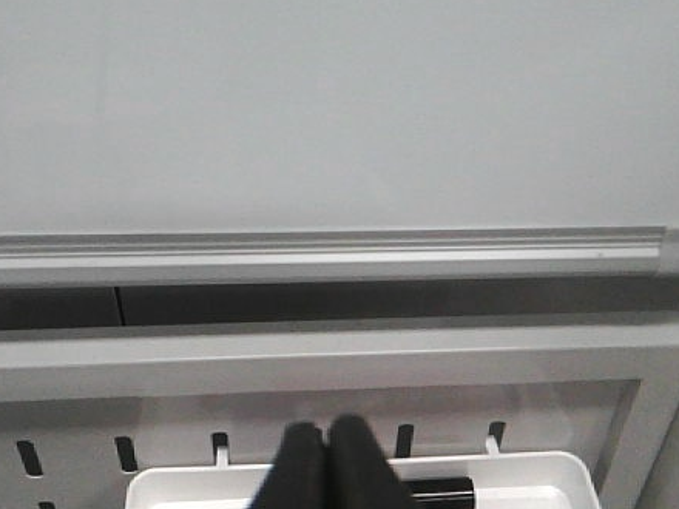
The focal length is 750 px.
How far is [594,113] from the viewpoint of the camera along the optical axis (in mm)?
235

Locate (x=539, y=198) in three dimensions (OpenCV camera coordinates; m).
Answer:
(0.066, -0.019, 0.251)

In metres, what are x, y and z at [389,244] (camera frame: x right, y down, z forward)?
(0.017, -0.003, 0.258)

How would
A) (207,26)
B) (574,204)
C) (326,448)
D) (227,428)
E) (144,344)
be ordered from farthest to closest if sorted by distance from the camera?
(227,428)
(144,344)
(574,204)
(207,26)
(326,448)

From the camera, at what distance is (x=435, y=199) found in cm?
24.9

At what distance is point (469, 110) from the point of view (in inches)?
9.10

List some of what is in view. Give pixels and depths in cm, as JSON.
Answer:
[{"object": "white bin", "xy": [590, 503], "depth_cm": 31.8}, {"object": "black-capped marker", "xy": [445, 500], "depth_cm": 32.6}, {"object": "board", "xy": [298, 70], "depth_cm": 21.9}]

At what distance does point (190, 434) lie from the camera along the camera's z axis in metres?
0.318

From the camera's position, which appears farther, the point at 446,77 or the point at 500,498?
the point at 500,498

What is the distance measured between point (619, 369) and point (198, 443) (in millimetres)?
176

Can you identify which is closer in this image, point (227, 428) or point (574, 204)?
point (574, 204)

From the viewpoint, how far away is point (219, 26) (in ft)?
0.690

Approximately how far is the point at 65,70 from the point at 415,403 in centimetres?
18.9

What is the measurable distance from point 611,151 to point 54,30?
17.0cm

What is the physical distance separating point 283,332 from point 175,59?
11.2cm

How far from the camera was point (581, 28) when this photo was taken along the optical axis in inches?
8.64

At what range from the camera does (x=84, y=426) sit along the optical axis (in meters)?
0.308

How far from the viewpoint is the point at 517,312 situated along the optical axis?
0.292 m
